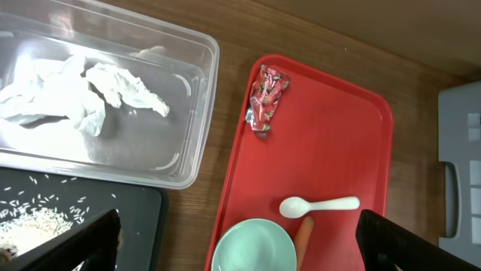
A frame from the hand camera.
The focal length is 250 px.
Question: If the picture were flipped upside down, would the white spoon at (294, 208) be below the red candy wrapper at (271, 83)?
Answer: no

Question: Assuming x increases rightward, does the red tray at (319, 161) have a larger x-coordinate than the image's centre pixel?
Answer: yes

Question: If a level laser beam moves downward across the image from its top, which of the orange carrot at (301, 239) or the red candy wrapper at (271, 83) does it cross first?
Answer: the red candy wrapper

